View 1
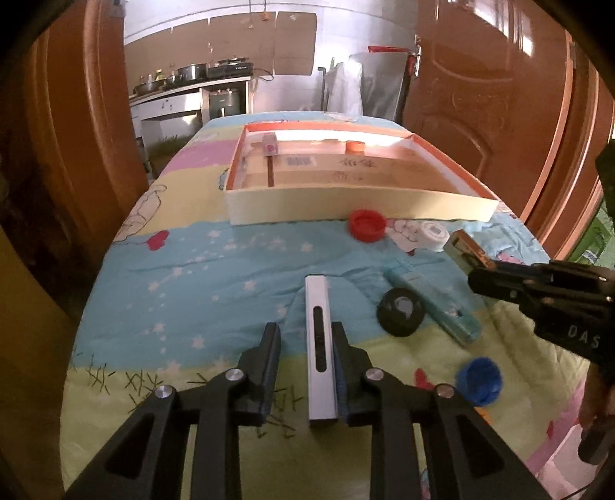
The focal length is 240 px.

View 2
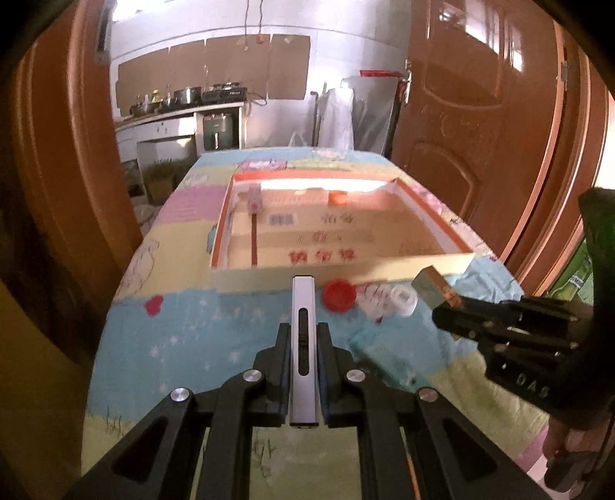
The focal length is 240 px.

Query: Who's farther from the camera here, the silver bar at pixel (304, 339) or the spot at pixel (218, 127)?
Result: Looks like the spot at pixel (218, 127).
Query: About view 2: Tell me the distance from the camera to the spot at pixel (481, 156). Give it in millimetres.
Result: It's 513 mm away.
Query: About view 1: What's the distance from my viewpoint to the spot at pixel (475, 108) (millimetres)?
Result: Roughly 487 mm.
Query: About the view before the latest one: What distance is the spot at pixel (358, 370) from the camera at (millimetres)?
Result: The depth is 81 mm.
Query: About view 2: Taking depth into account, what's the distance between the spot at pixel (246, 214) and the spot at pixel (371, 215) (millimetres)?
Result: Estimated: 178 mm.
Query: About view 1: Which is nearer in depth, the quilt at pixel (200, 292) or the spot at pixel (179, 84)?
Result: The quilt at pixel (200, 292) is the nearer one.
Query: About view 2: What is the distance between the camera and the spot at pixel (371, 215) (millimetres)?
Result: That's 328 mm.
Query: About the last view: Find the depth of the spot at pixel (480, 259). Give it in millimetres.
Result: Roughly 287 mm from the viewpoint.
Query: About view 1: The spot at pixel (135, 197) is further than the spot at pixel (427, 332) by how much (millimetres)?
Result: Just about 84 mm.
